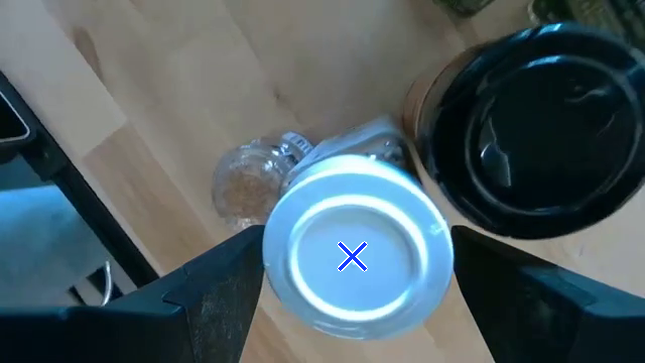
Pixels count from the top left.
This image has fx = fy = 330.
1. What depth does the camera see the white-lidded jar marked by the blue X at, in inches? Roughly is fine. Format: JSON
{"answer_in": 3}
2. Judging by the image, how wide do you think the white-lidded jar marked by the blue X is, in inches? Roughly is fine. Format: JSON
{"answer_in": 2}
